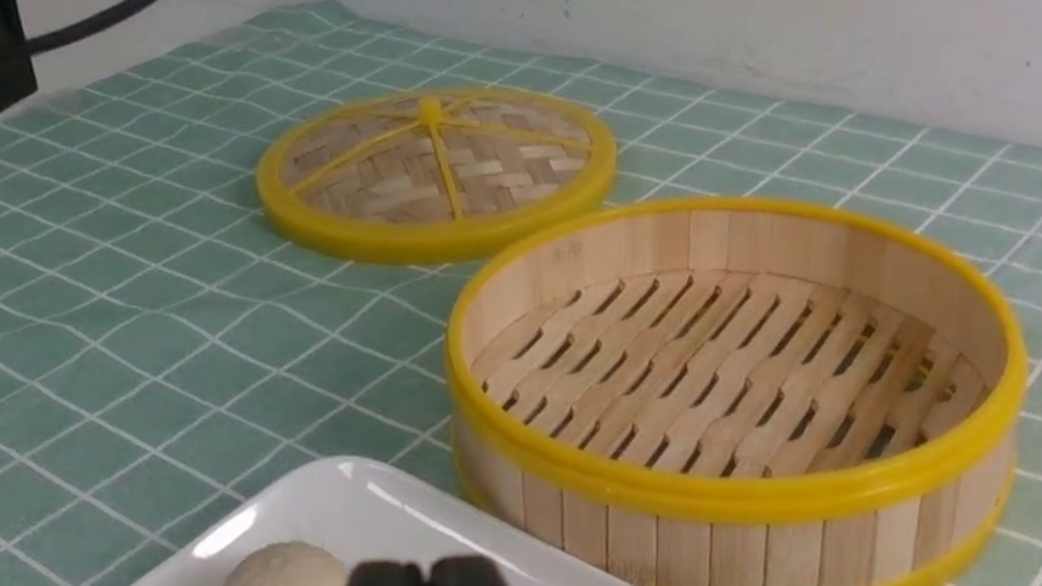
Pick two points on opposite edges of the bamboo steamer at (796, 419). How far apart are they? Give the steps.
Real size ≈ 21.0 cm
Edge pixels: (449, 377), (1016, 447)
Size in pixels = √((1016 - 449)² + (447 - 377)²) = 571 px
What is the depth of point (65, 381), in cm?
68.3
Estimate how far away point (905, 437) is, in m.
0.506
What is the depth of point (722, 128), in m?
0.870
